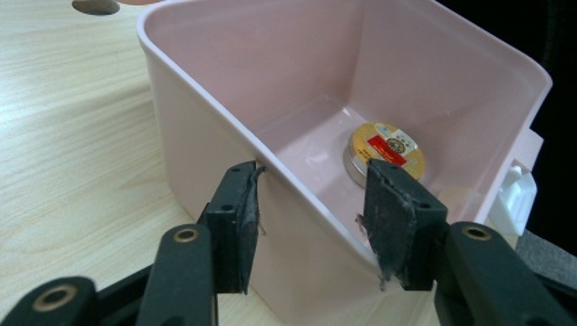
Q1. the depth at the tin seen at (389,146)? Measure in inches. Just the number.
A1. 11.0

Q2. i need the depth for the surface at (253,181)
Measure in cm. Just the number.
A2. 9.0

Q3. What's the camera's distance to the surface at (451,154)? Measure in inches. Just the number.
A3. 10.6

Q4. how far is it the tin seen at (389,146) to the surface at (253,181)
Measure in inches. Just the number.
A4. 8.6

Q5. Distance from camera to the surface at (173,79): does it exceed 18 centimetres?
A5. No

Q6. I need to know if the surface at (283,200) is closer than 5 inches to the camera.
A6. Yes

